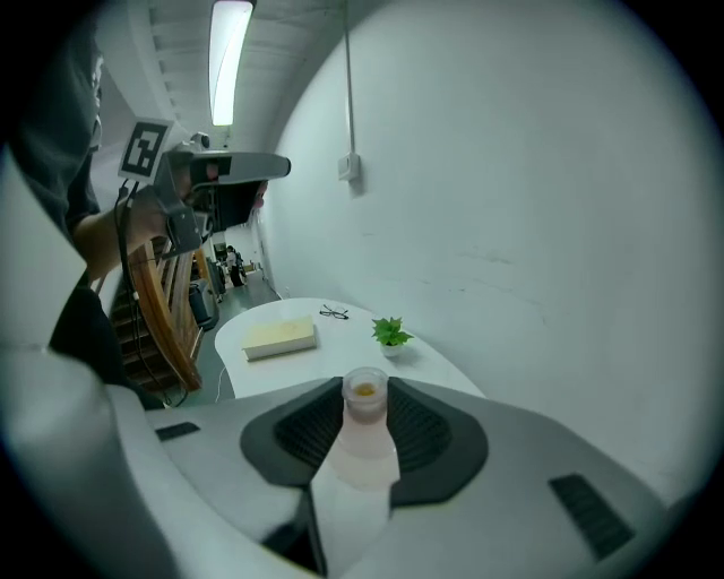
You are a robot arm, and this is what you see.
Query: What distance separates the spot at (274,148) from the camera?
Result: ~159.7cm
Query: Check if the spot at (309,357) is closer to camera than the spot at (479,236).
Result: no
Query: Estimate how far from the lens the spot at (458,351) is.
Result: ~42.4cm
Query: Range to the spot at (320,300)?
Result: ~91.4cm
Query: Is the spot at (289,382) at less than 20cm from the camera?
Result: no
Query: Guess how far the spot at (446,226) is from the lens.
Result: ~38.9cm
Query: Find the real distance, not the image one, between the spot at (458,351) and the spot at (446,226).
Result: ~33.7cm
